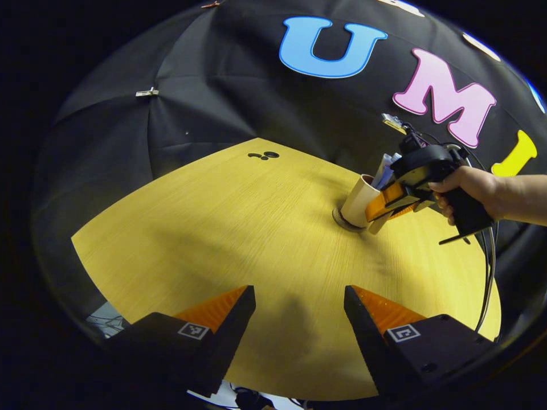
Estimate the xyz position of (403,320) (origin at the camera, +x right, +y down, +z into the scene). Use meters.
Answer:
(0.076, 0.081, 0.068)

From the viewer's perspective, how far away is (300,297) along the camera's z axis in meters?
0.23

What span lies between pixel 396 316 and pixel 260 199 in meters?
0.36

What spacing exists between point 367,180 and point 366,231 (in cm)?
13.4

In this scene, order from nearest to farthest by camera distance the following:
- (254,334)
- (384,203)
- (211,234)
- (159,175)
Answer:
(254,334), (384,203), (211,234), (159,175)

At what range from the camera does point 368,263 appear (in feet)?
0.99

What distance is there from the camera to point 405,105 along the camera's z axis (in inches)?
14.29

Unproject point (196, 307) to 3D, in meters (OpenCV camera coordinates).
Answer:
(-0.059, 0.081, 0.103)

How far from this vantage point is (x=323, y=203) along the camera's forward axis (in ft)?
1.43

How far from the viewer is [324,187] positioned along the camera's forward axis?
0.50 meters

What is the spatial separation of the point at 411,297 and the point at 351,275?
0.15 metres

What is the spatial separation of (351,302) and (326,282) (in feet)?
0.49

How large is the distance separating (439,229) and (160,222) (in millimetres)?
789

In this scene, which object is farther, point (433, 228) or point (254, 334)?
point (433, 228)

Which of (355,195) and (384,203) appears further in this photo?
(355,195)

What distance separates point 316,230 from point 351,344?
252 mm

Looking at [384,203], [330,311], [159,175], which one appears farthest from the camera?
[159,175]

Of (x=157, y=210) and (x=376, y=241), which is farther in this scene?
(x=376, y=241)

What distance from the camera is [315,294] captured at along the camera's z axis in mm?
235

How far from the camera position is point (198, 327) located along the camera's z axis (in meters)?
0.07

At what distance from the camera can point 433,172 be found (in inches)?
6.67

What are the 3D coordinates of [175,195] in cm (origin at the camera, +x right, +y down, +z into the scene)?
(-21.2, -2.4, 35.4)

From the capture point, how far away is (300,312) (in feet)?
0.68
